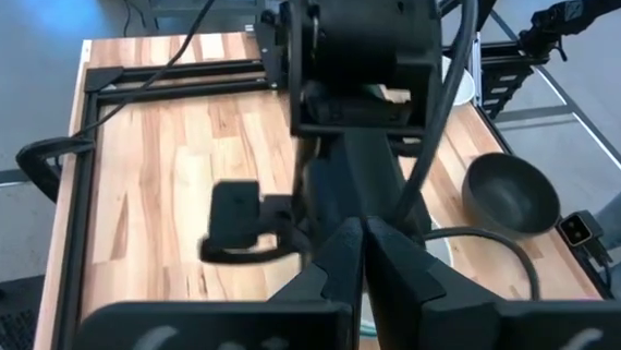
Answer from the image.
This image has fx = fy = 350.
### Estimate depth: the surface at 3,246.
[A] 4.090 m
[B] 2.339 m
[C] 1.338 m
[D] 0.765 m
[C]

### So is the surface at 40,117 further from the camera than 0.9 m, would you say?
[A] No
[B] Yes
[B]

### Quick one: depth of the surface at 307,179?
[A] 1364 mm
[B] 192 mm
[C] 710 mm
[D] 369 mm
[B]

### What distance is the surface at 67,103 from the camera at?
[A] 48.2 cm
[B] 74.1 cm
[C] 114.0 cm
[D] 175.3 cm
[D]

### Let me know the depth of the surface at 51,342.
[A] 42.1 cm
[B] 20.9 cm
[A]

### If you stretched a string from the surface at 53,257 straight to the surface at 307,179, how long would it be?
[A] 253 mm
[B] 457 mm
[B]

